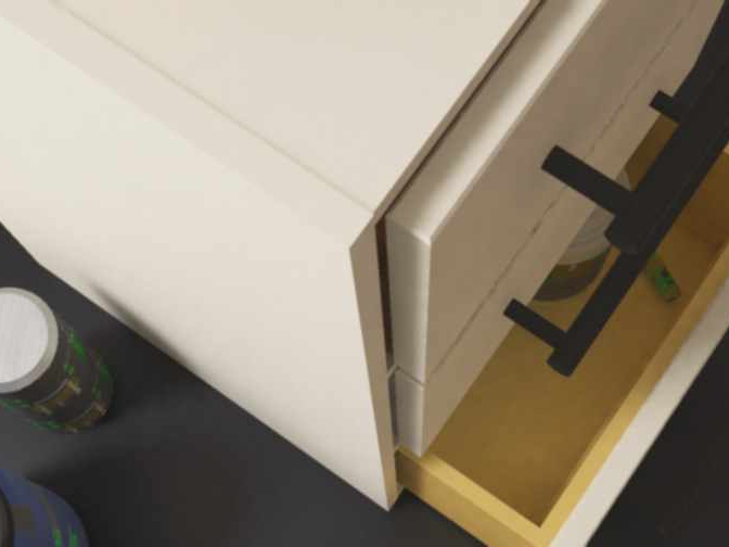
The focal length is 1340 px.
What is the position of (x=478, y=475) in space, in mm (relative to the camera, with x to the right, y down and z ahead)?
(64, 113, 751)

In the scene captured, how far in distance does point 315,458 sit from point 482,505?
161mm

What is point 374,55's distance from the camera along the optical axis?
292 millimetres

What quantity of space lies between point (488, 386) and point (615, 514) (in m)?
0.100

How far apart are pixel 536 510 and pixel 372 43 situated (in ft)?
1.626

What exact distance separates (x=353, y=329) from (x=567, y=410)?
16.83 inches

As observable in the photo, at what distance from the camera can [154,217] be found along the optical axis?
0.399 m

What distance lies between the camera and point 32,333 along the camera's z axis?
2.151 feet

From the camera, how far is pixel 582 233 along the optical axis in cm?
67.1

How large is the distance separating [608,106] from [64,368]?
0.353 m

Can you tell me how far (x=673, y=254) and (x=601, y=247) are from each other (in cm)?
11.5

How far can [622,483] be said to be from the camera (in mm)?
599

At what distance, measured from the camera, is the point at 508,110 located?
299 millimetres

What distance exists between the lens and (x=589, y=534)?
0.593 m

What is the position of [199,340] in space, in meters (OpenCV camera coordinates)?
(-0.076, 0.030, 0.613)

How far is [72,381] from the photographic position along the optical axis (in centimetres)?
69.7

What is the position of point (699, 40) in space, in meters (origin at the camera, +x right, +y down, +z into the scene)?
(0.145, -0.101, 0.584)

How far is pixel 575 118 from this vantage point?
1.241ft
